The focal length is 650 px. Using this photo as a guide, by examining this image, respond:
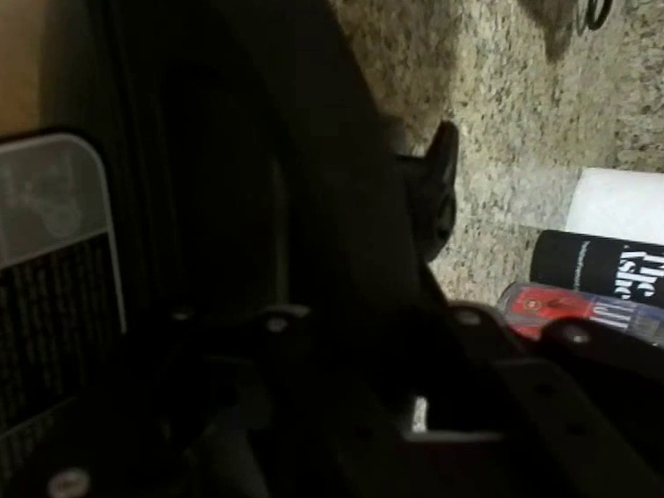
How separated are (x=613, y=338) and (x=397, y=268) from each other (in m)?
0.041

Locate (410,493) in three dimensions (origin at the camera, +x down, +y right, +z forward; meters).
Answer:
(0.028, 0.009, 0.076)

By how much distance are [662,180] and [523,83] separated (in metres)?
0.272

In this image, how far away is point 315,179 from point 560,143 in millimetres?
608

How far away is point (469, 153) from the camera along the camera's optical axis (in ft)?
1.596

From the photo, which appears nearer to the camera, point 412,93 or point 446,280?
point 412,93

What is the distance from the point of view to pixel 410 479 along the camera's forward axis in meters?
0.078

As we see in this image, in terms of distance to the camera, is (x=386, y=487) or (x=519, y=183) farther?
(x=519, y=183)

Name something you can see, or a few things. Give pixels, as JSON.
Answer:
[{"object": "lid", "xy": [232, 104]}]

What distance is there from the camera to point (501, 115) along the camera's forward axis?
529 millimetres

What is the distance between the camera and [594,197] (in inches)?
29.36

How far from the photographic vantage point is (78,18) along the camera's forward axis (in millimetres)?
125

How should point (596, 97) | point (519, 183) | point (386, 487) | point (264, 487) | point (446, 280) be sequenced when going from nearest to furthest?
point (386, 487) → point (264, 487) → point (446, 280) → point (519, 183) → point (596, 97)

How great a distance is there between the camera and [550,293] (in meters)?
0.594

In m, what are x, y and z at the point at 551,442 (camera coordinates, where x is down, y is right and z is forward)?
(0.026, 0.029, 0.091)

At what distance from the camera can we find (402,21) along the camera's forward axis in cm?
37.3

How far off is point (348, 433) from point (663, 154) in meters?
0.884

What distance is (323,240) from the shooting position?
123 mm
